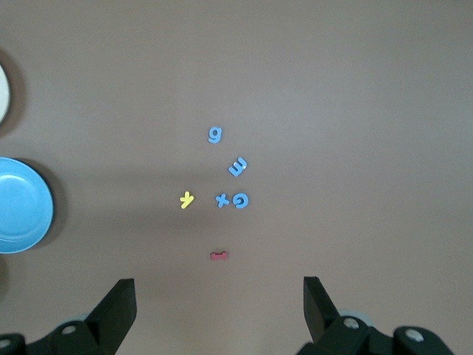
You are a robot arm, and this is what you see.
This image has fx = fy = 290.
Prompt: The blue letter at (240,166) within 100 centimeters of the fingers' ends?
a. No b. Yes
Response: b

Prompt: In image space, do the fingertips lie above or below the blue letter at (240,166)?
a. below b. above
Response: a

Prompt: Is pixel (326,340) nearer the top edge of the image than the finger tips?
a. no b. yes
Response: a

